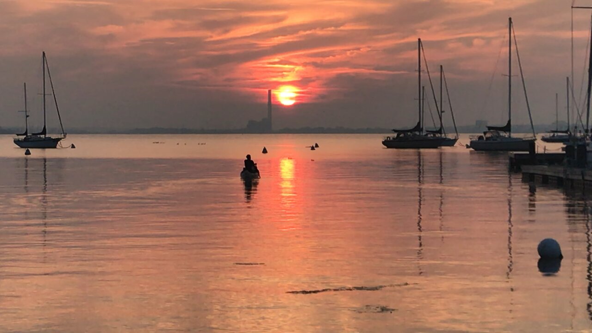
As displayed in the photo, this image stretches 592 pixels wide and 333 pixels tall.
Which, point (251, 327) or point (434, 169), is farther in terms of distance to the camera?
point (434, 169)

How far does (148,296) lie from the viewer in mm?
17218

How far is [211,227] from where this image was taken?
29452 millimetres

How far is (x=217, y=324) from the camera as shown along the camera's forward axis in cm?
1484

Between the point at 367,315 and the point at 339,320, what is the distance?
63cm

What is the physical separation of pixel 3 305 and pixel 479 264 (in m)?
10.8

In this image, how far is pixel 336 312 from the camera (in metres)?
15.7

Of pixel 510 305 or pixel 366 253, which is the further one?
pixel 366 253

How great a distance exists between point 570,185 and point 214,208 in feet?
69.3

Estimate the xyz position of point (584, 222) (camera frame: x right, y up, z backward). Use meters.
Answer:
(9.93, -1.92, -30.57)

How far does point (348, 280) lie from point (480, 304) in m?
3.45

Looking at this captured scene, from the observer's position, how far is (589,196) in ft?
135

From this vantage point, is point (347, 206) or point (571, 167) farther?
point (571, 167)

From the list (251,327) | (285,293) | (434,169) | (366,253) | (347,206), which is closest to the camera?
(251,327)

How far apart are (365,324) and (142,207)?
80.0 feet

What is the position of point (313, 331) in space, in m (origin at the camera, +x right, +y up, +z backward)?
(0.28, -2.66, -14.29)

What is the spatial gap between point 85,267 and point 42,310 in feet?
16.3

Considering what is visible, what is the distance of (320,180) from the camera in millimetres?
59375

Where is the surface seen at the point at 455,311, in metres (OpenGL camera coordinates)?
(2.82, -2.56, -15.70)

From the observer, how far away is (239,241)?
84.5 ft

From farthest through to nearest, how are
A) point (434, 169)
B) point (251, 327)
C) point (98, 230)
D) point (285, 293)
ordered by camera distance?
1. point (434, 169)
2. point (98, 230)
3. point (285, 293)
4. point (251, 327)

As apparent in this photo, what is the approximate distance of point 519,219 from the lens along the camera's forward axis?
32.0 m

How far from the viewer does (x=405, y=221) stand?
31470 mm
